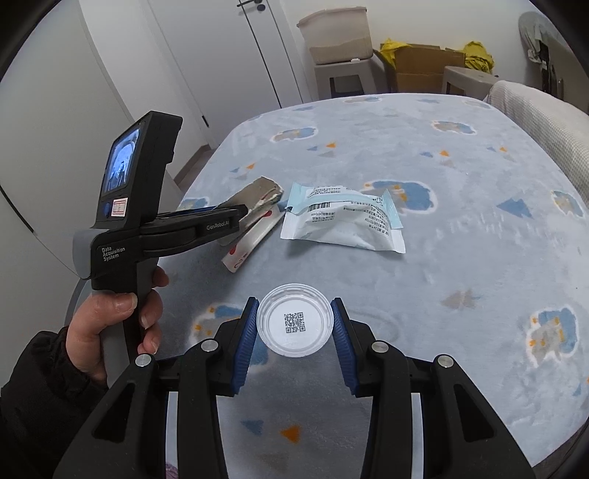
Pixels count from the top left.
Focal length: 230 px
Estimate the distance that separates point <151, 101> and point <325, 220>. Measure in metres. -> around 1.635 m
What depth does the camera see point <246, 104> at in metres? -> around 1.348 m
What's the depth to point <325, 220> in metres? -> around 0.186 m
